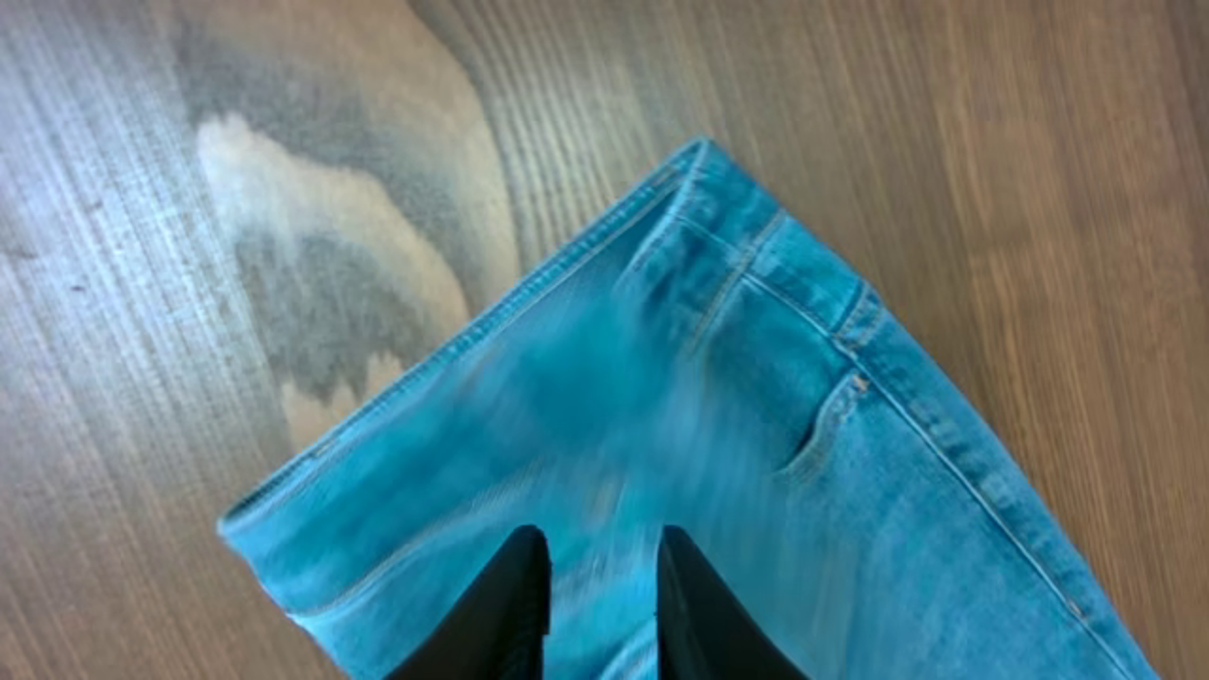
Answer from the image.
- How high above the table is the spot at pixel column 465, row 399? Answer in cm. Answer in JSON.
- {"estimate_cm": 0.0}
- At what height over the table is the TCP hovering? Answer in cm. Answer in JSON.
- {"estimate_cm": 13.9}
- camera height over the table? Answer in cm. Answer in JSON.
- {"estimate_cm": 23.2}
